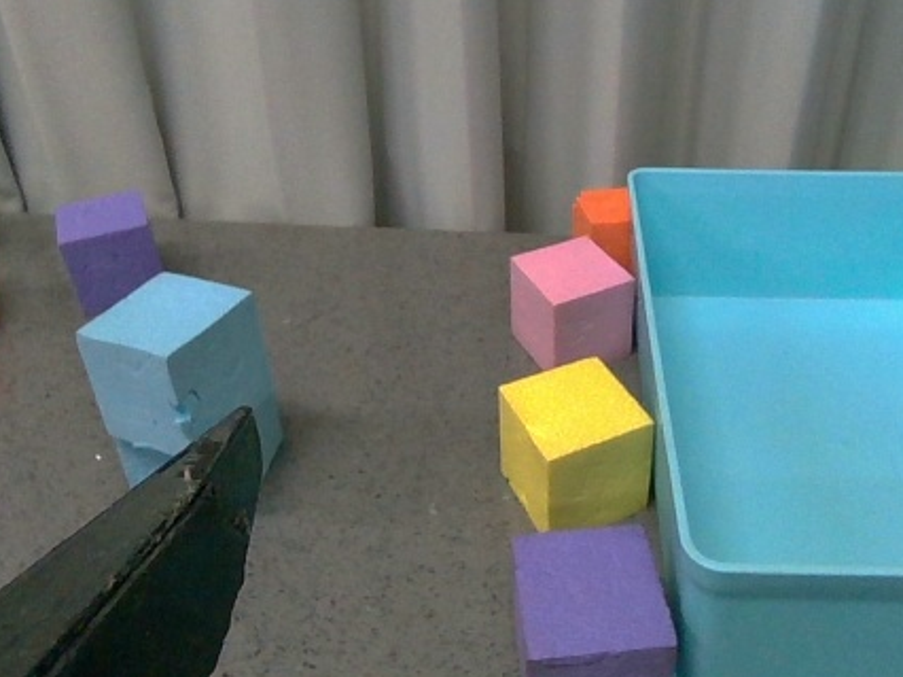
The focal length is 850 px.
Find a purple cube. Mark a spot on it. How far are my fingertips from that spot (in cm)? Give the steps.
Where the fingertips would meet: at (586, 431), depth ≈ 10.0 cm
Purple cube: at (592, 625), depth ≈ 32.1 cm
Forward = object depth − fingertip depth = 32.1 − 10.0 = 22.1 cm
Right of the fingertips ≈ 2.0 cm
Down from the fingertips ≈ 12.4 cm
Distance = √(forward² + right² + down²) = √(22.1² + 2.0² + 12.4²) = 25.4 cm
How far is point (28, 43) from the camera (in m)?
0.64
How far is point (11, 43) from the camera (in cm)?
63.9
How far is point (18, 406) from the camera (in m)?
0.52
